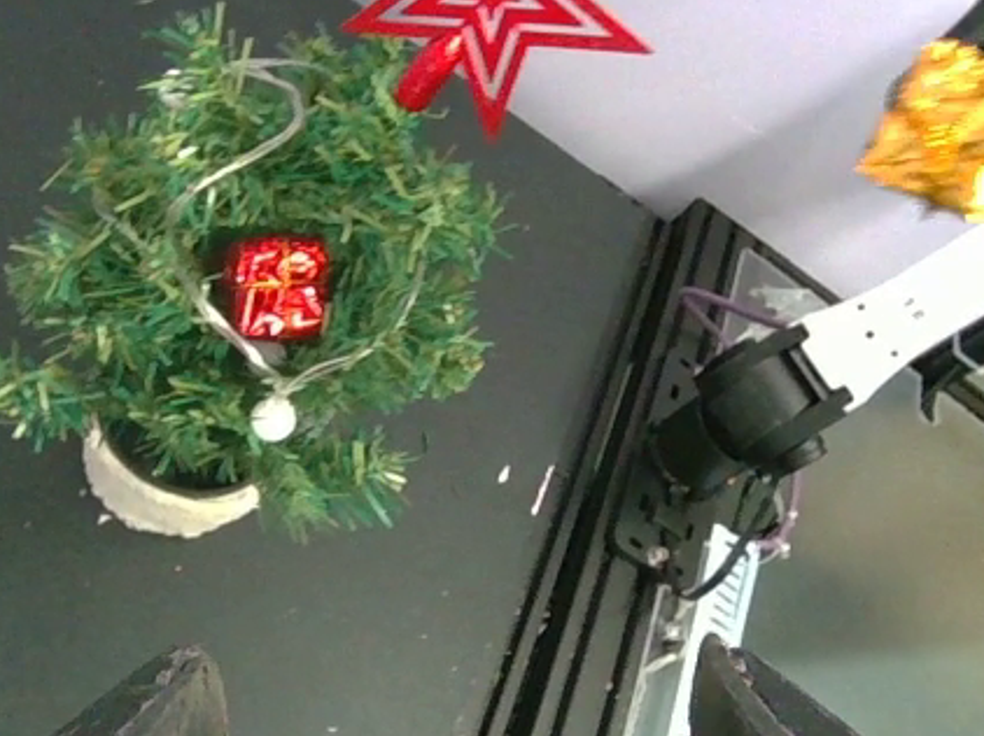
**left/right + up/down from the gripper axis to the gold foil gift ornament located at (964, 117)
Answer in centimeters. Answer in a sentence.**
The in-plane displacement from the gripper axis to the gold foil gift ornament located at (964, 117) amounts to 10.9 centimeters to the right and 3.7 centimeters up.

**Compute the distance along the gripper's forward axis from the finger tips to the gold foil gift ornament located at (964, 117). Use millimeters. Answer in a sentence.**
The gripper's remaining advance to be level with the gold foil gift ornament located at (964, 117) is 136 millimeters.

